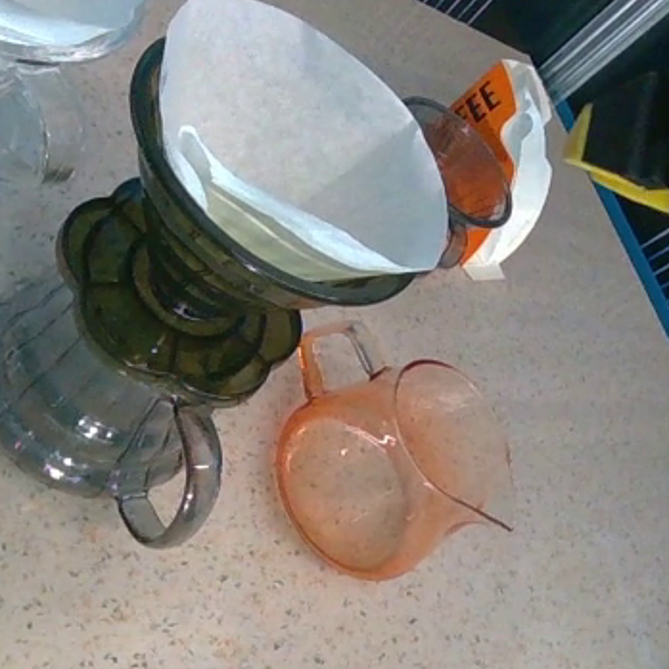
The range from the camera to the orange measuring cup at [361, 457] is 433 mm.
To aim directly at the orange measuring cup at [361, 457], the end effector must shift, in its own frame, down.
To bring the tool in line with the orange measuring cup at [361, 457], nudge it right.
